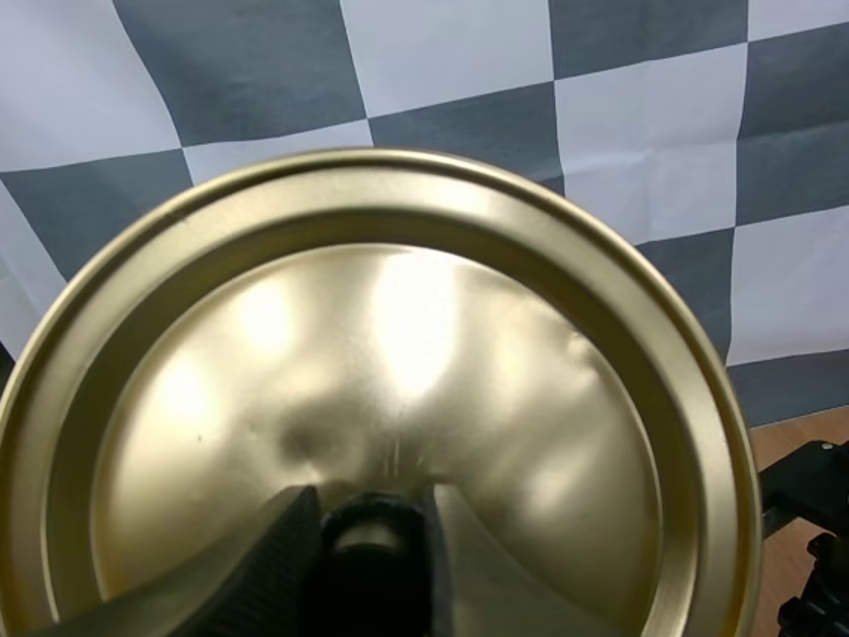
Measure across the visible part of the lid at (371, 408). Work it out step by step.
True size ~ 16.7 cm
Opposite edges: (14, 374), (747, 444)
Size in the image = sqrt((747 - 14)**2 + (444 - 374)**2) = 736 px
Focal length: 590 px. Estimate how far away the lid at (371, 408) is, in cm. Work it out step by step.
Depth = focal length * true size / size in the image = 590 * 16.7 / 736 = 13.4 cm
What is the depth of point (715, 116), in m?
0.498
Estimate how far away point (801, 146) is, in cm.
51.0
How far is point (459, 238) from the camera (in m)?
0.138
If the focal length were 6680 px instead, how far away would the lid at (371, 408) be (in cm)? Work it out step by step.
Depth = focal length * true size / size in the image = 6680 * 16.7 / 736 = 151.6 cm
